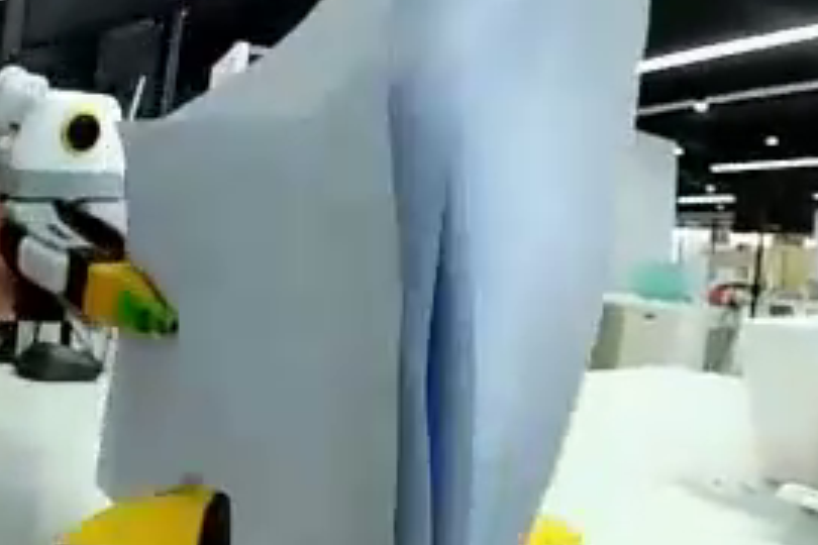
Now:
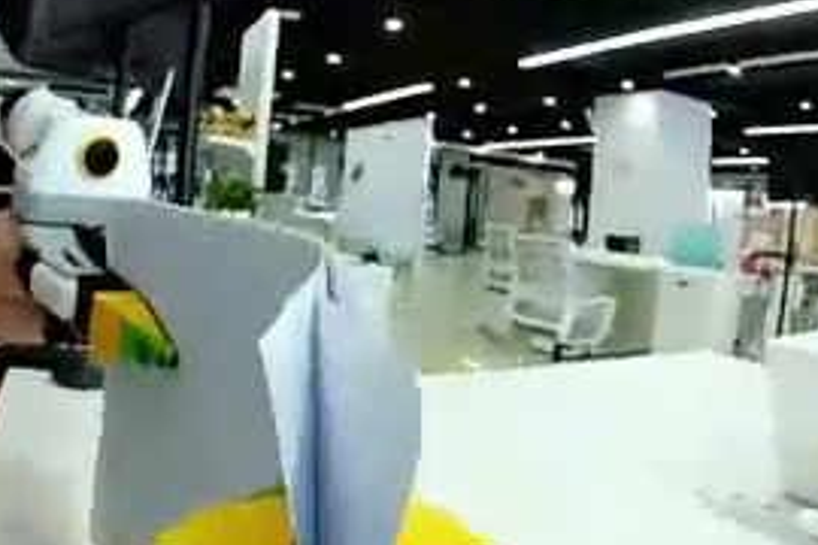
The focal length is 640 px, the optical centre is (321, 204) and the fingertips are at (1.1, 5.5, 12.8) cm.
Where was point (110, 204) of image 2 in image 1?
[92, 177]
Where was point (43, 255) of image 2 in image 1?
[31, 230]
